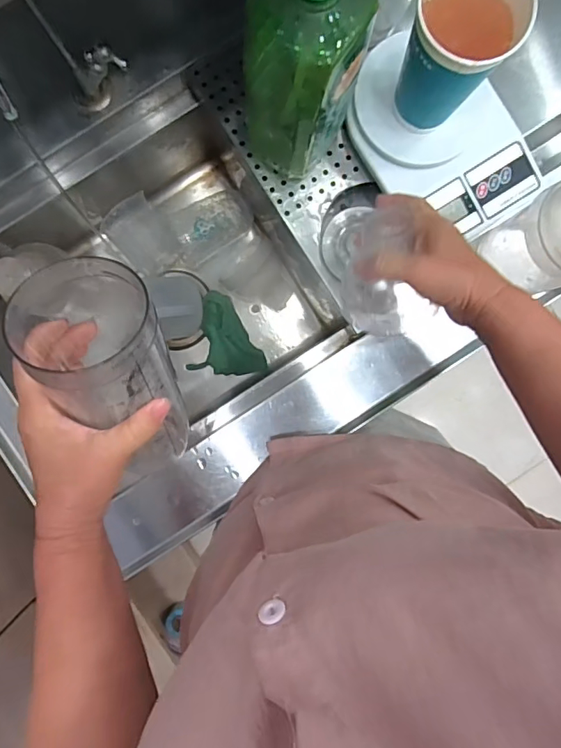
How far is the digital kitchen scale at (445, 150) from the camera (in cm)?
51.8
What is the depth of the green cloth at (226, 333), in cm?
70.7
